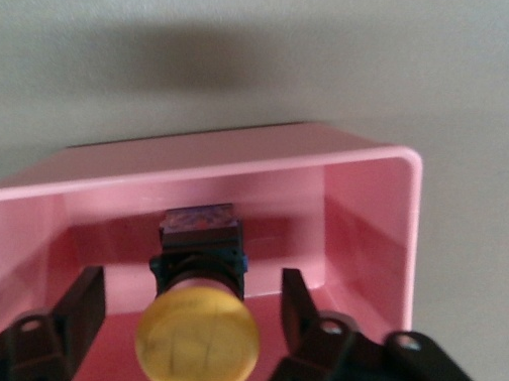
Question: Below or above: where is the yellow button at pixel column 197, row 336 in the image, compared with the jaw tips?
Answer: Below.

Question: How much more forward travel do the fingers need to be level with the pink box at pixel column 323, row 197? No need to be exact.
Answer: 4 cm.

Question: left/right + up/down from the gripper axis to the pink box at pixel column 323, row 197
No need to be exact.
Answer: 6 cm right, 3 cm up.

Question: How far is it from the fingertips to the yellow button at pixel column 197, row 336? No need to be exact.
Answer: 5 cm.

